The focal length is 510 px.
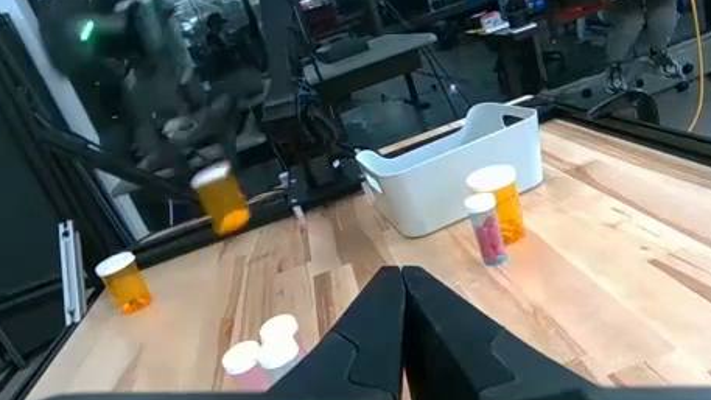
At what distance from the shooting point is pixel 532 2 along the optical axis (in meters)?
2.481

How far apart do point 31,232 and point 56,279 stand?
2.116m

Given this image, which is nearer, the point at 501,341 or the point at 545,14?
the point at 501,341

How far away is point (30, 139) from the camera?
0.672 m

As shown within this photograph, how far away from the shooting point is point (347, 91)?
1093 mm

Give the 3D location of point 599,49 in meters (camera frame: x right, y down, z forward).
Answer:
(1.718, -1.061, 3.510)

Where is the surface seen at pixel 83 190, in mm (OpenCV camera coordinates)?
(-384, -13, 711)

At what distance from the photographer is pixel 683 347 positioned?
0.979 ft

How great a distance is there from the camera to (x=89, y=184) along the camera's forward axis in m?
0.715

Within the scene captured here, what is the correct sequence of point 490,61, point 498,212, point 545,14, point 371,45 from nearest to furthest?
point 498,212
point 371,45
point 545,14
point 490,61

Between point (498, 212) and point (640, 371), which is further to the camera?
point (498, 212)

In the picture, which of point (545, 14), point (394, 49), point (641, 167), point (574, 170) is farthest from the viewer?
point (545, 14)

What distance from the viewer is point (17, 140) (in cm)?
66.9

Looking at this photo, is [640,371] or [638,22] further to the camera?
[638,22]

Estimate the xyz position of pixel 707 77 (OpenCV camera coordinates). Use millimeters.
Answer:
(2217, -775, 3131)

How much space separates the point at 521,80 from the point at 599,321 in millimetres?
2678

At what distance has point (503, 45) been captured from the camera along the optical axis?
250.9 cm

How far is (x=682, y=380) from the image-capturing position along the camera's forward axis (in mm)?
278

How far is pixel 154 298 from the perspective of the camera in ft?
2.087

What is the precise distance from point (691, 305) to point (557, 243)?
0.130m

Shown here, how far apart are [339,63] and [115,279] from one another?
0.766 m

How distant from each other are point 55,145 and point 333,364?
2.431 ft

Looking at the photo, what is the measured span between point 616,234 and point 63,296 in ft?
2.442
